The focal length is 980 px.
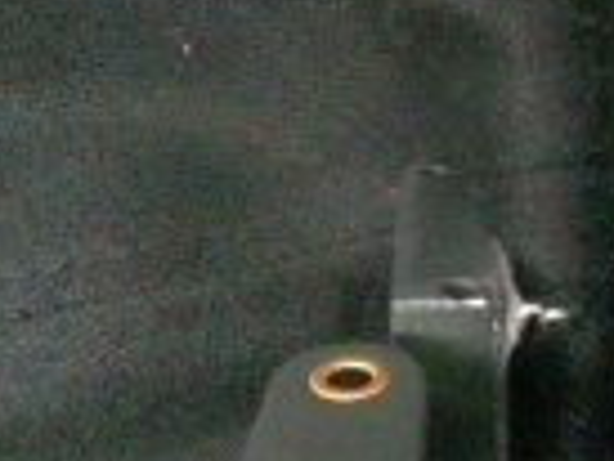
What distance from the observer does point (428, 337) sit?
0.080 meters

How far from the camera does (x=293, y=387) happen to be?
7.5cm

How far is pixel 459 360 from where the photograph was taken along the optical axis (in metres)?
0.080

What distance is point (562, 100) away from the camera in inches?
3.55

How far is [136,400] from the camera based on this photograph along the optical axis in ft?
0.471

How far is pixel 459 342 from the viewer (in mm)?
80

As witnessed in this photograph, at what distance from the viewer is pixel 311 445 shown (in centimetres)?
6.8

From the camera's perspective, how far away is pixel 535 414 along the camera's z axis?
0.285ft
